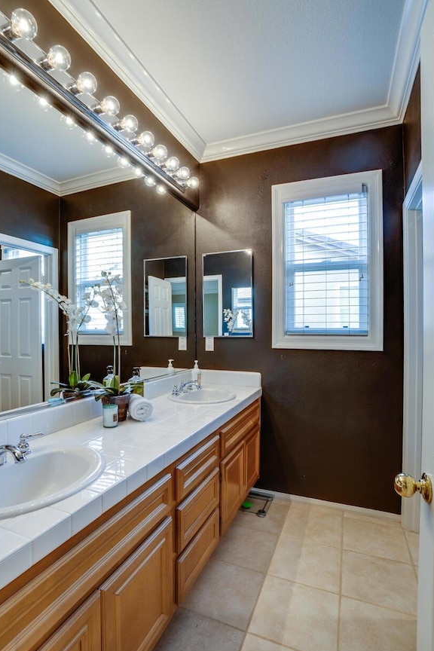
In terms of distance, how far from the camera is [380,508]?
218 centimetres

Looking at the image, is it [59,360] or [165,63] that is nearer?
[59,360]

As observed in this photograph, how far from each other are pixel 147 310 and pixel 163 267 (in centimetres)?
36

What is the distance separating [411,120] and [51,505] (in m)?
2.47

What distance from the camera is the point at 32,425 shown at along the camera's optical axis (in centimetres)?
127

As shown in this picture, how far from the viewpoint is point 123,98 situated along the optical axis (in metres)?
1.80

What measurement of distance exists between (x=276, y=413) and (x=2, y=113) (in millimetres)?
2231

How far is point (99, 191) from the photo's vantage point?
1.67 meters

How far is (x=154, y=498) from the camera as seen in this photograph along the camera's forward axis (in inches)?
43.0

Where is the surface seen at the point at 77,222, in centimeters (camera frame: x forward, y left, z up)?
(151, 65, 47)

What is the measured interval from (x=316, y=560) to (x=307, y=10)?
8.91 ft

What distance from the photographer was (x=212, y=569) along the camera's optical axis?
1694mm

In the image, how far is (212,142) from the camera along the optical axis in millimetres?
2501

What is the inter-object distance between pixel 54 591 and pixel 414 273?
7.30 ft

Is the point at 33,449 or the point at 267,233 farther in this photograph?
the point at 267,233

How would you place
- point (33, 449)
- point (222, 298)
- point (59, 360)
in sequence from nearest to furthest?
point (33, 449)
point (59, 360)
point (222, 298)

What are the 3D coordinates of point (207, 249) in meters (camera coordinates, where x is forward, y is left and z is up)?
(2.61, 0.08, 0.60)

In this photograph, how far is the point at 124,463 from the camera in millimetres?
1044

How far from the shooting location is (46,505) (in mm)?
769

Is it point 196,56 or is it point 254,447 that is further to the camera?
point 254,447

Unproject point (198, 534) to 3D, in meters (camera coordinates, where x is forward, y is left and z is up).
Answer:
(1.42, 0.08, -0.94)

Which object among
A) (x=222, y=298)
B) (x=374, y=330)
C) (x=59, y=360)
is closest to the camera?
(x=59, y=360)

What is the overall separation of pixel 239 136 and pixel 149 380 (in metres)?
1.87
